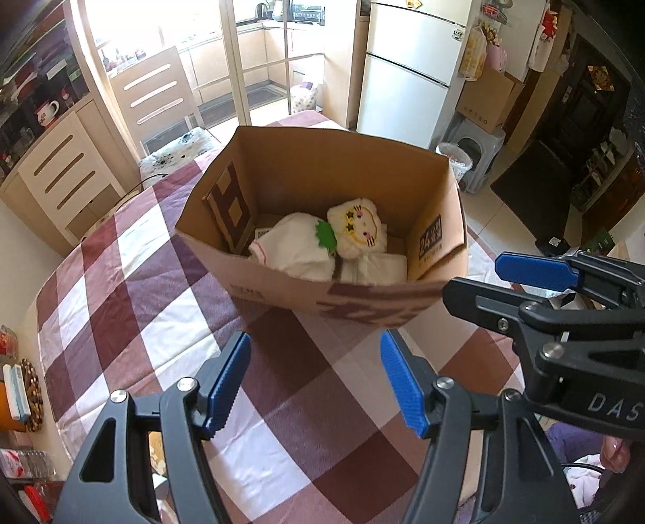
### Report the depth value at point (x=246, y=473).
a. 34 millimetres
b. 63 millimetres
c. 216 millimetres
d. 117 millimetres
c

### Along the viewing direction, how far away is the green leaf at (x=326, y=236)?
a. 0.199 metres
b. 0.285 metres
b

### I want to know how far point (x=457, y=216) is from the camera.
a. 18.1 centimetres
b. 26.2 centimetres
a

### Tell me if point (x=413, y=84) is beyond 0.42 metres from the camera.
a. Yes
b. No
a

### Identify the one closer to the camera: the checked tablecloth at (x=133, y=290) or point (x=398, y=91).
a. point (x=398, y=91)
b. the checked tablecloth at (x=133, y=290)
b

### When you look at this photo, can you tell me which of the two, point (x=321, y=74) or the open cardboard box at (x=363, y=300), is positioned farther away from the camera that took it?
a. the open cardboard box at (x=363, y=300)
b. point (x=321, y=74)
b

